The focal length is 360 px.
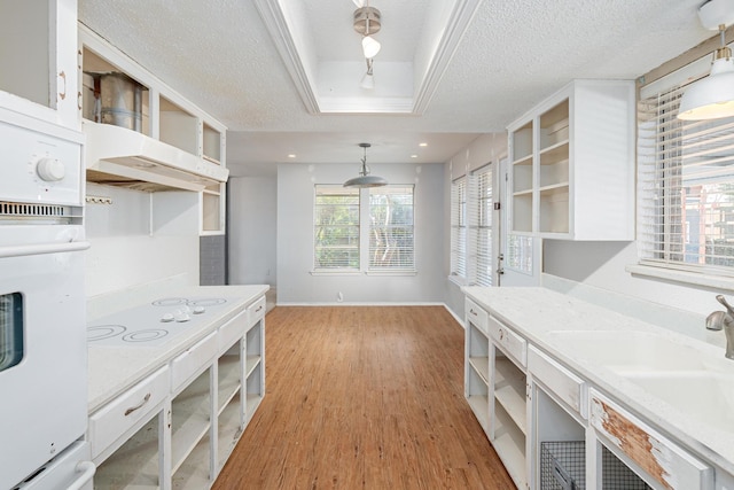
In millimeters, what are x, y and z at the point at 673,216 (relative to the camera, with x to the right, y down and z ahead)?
(1622, -152, 1913)

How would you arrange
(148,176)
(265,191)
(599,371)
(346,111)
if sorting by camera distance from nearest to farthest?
(599,371), (148,176), (346,111), (265,191)

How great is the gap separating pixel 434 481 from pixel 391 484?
0.24 meters

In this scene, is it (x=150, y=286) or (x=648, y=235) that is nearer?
(x=648, y=235)

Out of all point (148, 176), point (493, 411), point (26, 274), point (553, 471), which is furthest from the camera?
point (493, 411)

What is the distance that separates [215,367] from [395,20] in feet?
7.57

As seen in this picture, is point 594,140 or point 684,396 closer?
point 684,396

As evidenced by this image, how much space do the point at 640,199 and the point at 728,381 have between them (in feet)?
3.72

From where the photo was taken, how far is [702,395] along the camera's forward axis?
1.32 metres

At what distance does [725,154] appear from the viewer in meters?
1.59

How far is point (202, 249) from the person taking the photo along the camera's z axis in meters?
7.13

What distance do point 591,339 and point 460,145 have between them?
3651 millimetres

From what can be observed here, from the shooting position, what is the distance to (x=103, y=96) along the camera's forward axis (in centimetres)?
184

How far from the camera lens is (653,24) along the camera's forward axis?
1529mm

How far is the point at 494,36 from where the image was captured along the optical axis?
5.45 feet

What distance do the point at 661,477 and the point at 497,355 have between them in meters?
1.67

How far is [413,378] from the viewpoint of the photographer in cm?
334

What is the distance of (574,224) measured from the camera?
2131mm

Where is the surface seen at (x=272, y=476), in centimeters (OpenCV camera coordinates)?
(-53, 129, 201)

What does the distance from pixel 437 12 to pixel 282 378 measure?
306 centimetres

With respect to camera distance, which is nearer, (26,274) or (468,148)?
(26,274)

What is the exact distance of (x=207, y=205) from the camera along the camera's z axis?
112 inches

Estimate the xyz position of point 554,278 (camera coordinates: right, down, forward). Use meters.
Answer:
(1.44, 0.26, 2.79)
